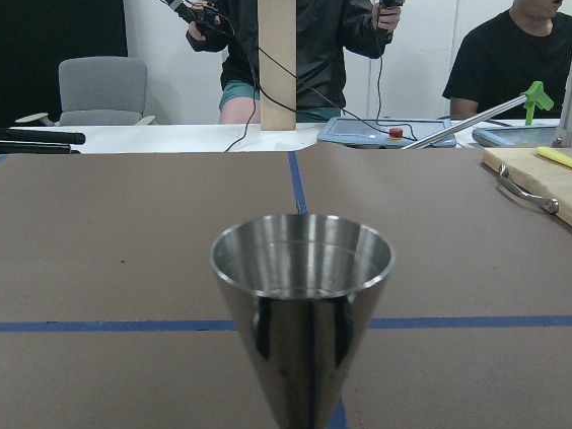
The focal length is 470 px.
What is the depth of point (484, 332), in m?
0.28
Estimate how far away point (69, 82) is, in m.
2.23
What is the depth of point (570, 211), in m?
0.41
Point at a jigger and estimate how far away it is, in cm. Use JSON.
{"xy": [300, 277], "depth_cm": 14.7}
